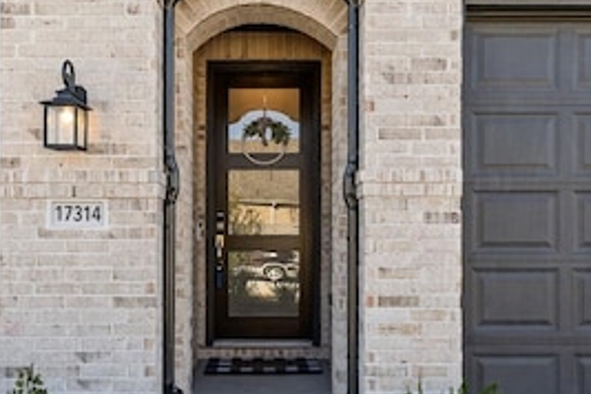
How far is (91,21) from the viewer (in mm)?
4713

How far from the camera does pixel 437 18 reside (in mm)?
4884

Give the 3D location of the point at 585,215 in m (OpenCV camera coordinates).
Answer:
(2.00, 0.14, 5.07)

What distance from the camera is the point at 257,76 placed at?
6.95 metres

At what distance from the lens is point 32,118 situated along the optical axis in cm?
463

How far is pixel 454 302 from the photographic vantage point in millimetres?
4761

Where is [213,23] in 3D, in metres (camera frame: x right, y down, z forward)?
(-0.65, -1.33, 5.53)

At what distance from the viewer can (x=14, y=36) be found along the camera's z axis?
4.65 m

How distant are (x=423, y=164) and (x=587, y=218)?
1.26 m

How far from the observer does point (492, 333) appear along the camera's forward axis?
4.96 metres

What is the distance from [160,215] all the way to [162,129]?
2.08 ft

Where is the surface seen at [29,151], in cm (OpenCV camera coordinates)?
(-178, -30, 462)

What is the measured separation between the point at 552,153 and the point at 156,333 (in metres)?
3.01

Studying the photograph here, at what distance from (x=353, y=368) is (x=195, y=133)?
267 cm

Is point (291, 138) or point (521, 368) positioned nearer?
point (521, 368)

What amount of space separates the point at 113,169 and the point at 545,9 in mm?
3157

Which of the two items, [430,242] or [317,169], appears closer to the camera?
[430,242]

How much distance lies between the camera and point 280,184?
697cm

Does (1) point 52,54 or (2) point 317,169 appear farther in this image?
(2) point 317,169

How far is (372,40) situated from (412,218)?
121cm

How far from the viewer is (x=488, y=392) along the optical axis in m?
4.26
